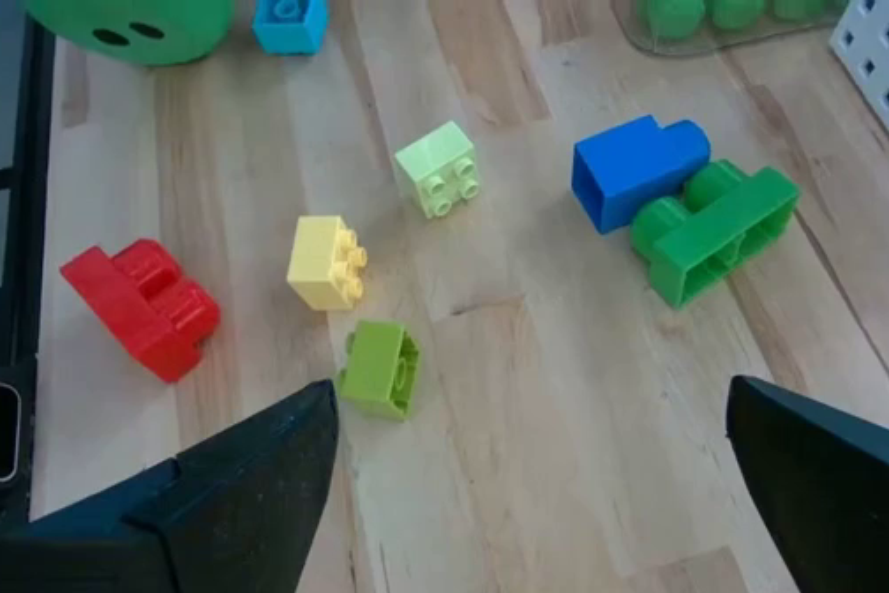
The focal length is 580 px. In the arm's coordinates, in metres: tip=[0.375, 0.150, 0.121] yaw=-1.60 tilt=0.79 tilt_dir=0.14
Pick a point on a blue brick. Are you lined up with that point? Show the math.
Blue brick: at (639, 159)
Spot straight below the gripper: (574, 493)
Error right in the picture ≈ 0.035 m
Error up in the picture ≈ 0.134 m
Picture right, in the arm's axes = (cos(yaw), sin(yaw)) = (cos(-1.60), sin(-1.60)) = (-0.029, -1.000)
Picture up, in the arm's axes = (-sin(yaw), cos(yaw)) = (1.000, -0.029)
Move = error right * picture right + error up * picture up = 0.035 * (-0.029, -1.000) + 0.134 * (1.000, -0.029) = (0.133, -0.039) m
New position = tip + move = (0.375, 0.150) + (0.133, -0.039) = (0.508, 0.111) m
Distance to move = sqrt(0.133^2 + (-0.039)^2) = 0.139 m
Lined up (within 0.02 m)? 0.139 >= 0.02, so no
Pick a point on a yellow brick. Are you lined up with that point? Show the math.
Yellow brick: at (328, 256)
Spot straight below the gripper: (574, 493)
Error right in the picture ≈ -0.098 m
Error up in the picture ≈ 0.092 m
Picture right, in the arm's axes = (cos(yaw), sin(yaw)) = (cos(-1.60), sin(-1.60)) = (-0.029, -1.000)
Picture up, in the arm's axes = (-sin(yaw), cos(yaw)) = (1.000, -0.029)
Move = error right * picture right + error up * picture up = -0.098 * (-0.029, -1.000) + 0.092 * (1.000, -0.029) = (0.095, 0.095) m
New position = tip + move = (0.375, 0.150) + (0.095, 0.095) = (0.470, 0.245) m
Distance to move = sqrt(0.095^2 + 0.095^2) = 0.134 m
Lined up (within 0.02 m)? 0.134 >= 0.02, so no
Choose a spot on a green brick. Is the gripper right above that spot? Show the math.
Green brick: at (383, 355)
Spot straight below the gripper: (574, 493)
Error right in the picture ≈ -0.070 m
Error up in the picture ≈ 0.048 m
Picture right, in the arm's axes = (cos(yaw), sin(yaw)) = (cos(-1.60), sin(-1.60)) = (-0.029, -1.000)
Picture up, in the arm's axes = (-sin(yaw), cos(yaw)) = (1.000, -0.029)
Move = error right * picture right + error up * picture up = -0.070 * (-0.029, -1.000) + 0.048 * (1.000, -0.029) = (0.050, 0.069) m
New position = tip + move = (0.375, 0.150) + (0.050, 0.069) = (0.425, 0.219) m
Distance to move = sqrt(0.050^2 + 0.069^2) = 0.085 m
Lined up (within 0.02 m)? 0.085 >= 0.02, so no
